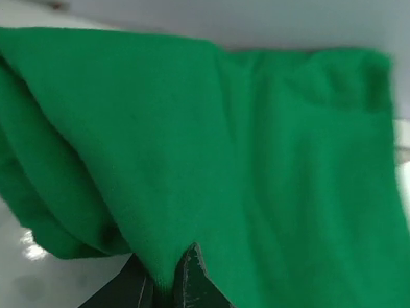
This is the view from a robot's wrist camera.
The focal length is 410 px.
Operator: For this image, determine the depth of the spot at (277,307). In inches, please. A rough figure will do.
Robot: 8
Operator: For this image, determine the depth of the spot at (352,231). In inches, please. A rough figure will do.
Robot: 9
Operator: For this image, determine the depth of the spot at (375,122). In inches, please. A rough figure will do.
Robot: 10
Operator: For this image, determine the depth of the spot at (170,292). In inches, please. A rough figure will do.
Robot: 4
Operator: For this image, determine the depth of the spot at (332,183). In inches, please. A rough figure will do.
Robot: 9
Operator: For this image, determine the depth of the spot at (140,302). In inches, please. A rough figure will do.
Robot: 3
